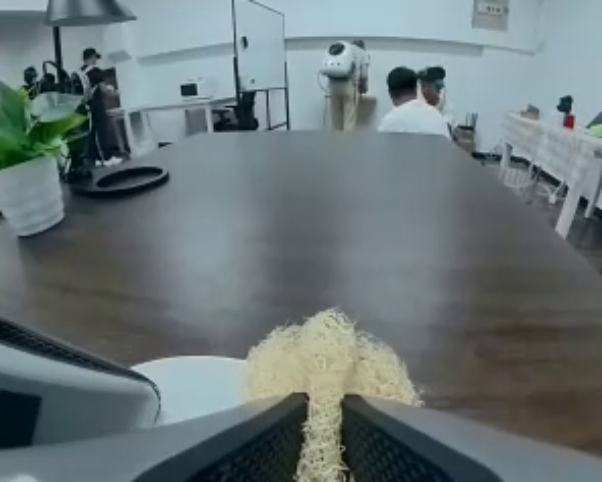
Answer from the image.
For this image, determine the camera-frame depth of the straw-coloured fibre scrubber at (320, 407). 100 mm.
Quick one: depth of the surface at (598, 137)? 1168 mm.
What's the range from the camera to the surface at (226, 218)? 347 mm.
